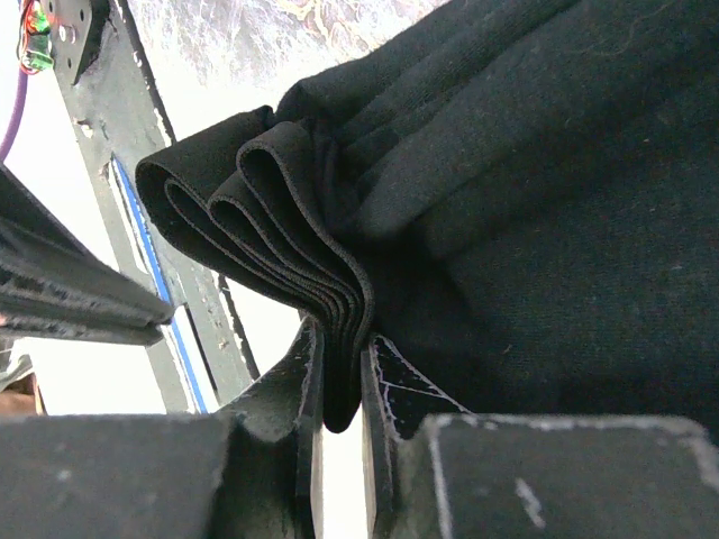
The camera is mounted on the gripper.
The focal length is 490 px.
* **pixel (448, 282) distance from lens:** 12 cm.
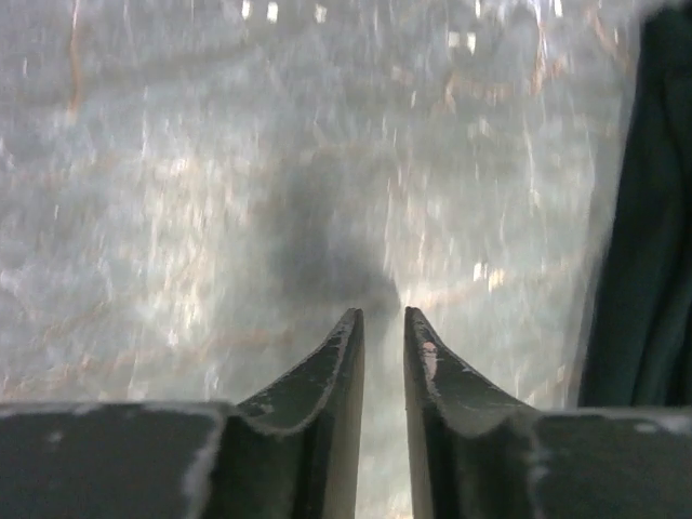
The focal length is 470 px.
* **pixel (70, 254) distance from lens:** 15 cm.
